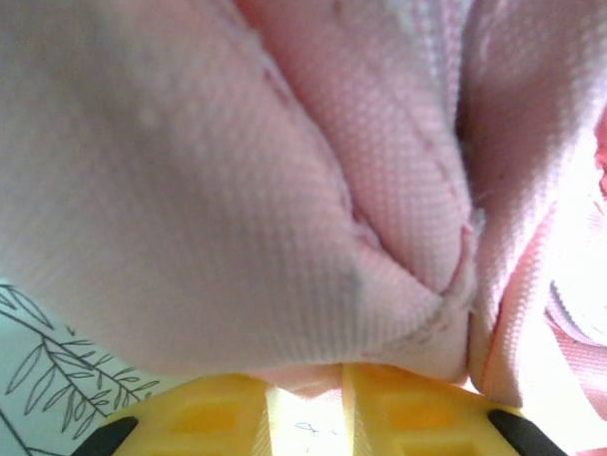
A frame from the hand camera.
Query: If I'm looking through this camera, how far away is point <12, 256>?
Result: 0.062 m
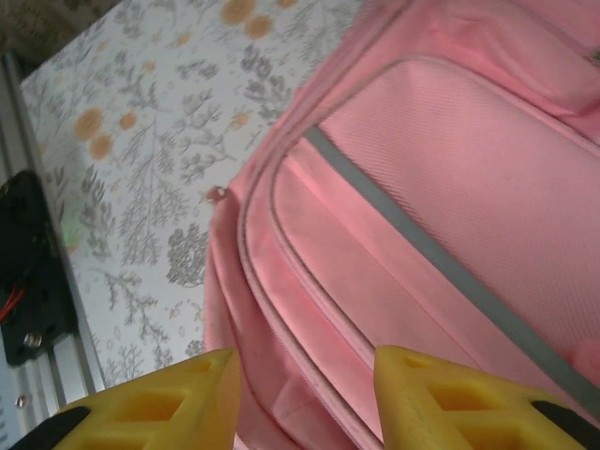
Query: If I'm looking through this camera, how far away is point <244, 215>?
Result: 0.230 m
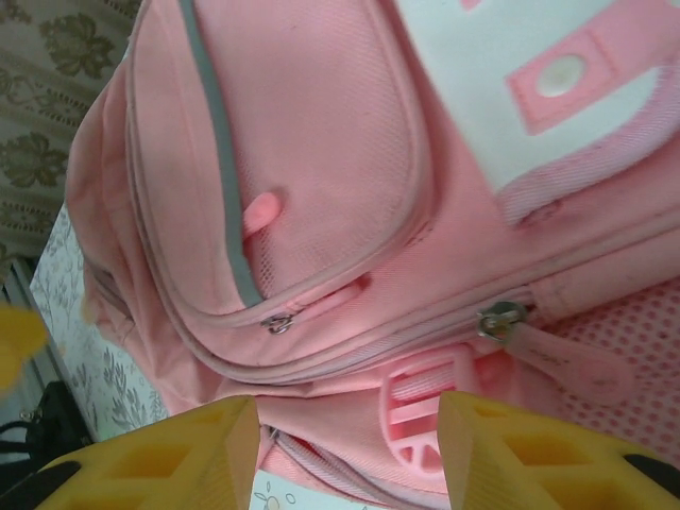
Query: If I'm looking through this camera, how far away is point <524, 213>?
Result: 0.118 m
